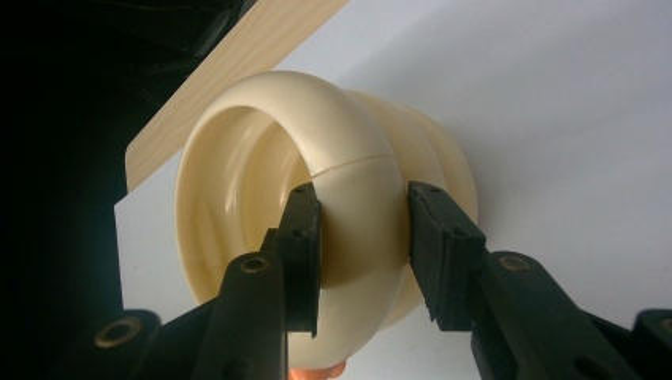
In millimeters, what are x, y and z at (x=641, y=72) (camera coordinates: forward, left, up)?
(135, -121, 46)

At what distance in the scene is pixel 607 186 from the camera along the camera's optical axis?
0.142 metres

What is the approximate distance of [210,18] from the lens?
1308mm

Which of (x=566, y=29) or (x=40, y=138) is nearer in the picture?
(x=566, y=29)

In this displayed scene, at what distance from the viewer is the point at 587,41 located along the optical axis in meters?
0.147

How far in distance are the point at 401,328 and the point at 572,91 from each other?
5.96 inches

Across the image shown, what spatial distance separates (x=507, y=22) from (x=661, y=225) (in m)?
0.110

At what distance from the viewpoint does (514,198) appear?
6.49 inches

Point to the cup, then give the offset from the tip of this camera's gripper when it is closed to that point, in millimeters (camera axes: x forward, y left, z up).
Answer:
(262,135), offset (31, 39, 29)

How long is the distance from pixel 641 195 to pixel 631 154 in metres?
0.017

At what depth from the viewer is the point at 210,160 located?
14.1 centimetres

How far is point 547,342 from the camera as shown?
4.7cm

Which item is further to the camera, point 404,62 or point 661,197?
point 404,62

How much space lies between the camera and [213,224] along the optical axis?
151 millimetres

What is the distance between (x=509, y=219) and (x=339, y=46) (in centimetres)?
15.7

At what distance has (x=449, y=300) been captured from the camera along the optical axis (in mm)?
69

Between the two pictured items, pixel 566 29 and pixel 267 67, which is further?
pixel 267 67

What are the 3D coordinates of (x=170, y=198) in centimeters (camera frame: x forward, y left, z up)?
(40.7, 19.6, -1.1)
